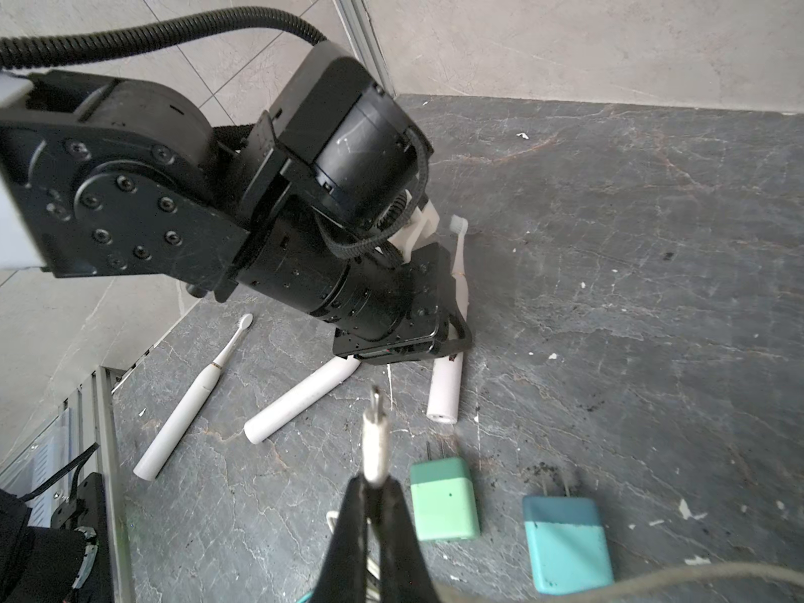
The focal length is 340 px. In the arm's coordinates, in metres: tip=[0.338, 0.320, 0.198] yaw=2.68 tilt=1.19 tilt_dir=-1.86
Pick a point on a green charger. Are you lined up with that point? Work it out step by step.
Green charger: pixel (443, 495)
Where the gripper would land if lowered vertically: (379, 494)
Offset right in the picture ≈ -0.021 m (as if seen from straight overhead; perspective puts the point's pixel right of the landing spot)
Offset up in the picture ≈ 0.032 m
Picture right, in the arm's axes = (cos(yaw), sin(yaw)) = (cos(2.68), sin(2.68)) = (-0.895, 0.445)
Picture up, in the arm's axes = (-sin(yaw), cos(yaw)) = (-0.445, -0.895)
Move = offset right × picture right + offset up × picture up = -0.021 × (-0.895, 0.445) + 0.032 × (-0.445, -0.895) = (0.005, -0.038) m
Goal = tip + move = (0.338, 0.320) + (0.005, -0.038) = (0.343, 0.282) m
Length of the move = √(0.005² + (-0.038)²) = 0.038 m
Lined up (within 0.02 m)? 0.038 ≥ 0.02, so no
